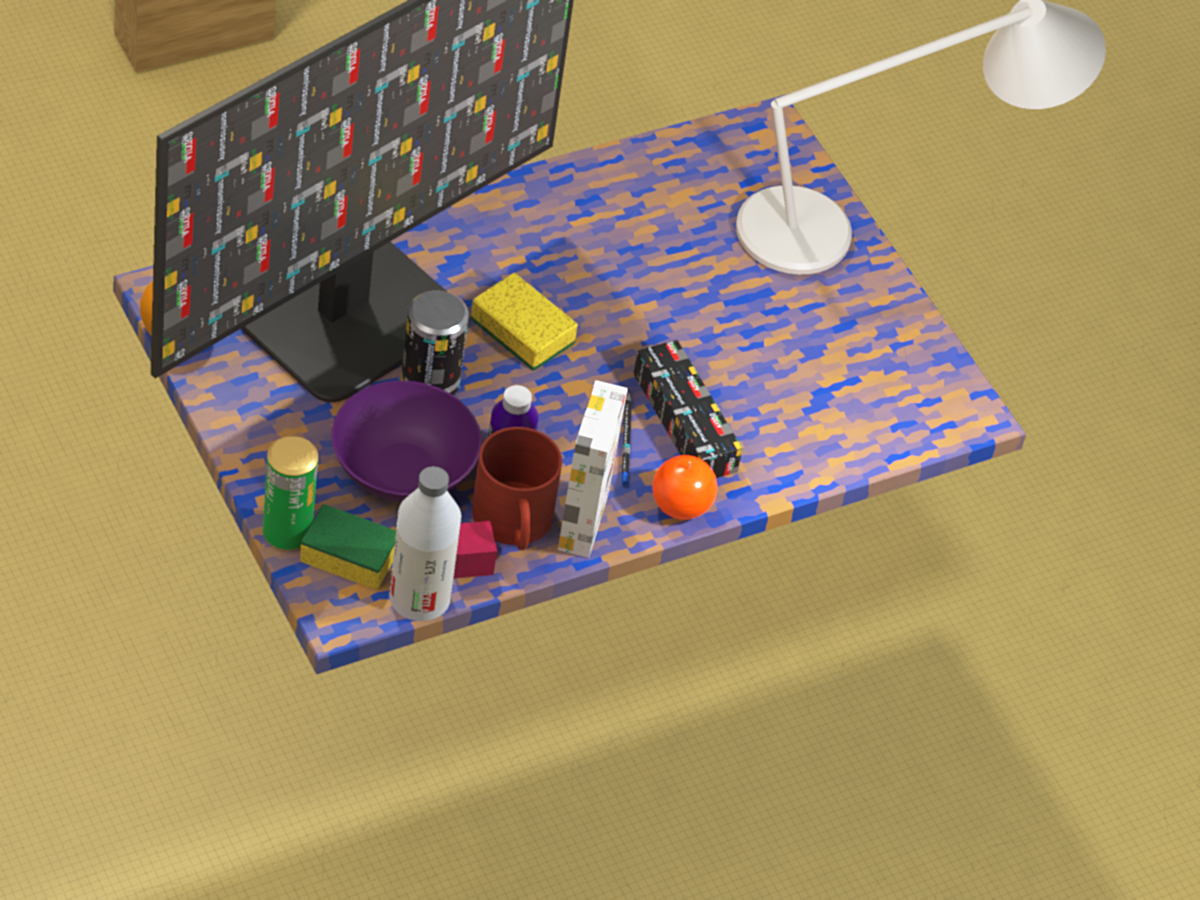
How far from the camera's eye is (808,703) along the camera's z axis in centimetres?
477.8

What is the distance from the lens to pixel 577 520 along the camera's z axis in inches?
151.28

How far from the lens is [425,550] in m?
3.71

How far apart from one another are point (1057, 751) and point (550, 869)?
2.345 feet

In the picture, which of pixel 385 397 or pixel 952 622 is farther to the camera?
pixel 952 622

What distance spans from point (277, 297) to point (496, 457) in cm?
29.6

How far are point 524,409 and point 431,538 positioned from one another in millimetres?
243

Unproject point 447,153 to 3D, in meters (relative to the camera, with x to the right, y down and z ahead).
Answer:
(-0.169, -0.328, 3.976)

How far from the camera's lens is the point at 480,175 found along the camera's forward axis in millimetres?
4058

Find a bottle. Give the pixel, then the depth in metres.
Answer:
(425,549), 3.712 metres

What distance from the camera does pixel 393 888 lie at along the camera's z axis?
4.52 meters

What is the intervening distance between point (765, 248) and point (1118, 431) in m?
1.13

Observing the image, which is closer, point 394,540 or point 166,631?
point 394,540

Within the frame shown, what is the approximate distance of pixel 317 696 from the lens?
15.404 ft

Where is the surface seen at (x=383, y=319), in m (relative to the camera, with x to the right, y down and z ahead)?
(-0.245, -0.147, 4.063)

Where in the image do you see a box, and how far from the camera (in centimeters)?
(592,468), 377.5 centimeters

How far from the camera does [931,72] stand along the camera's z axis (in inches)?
220.56

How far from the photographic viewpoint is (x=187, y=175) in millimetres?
3639

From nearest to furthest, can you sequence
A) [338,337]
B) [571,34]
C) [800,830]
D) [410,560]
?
[410,560] → [338,337] → [800,830] → [571,34]
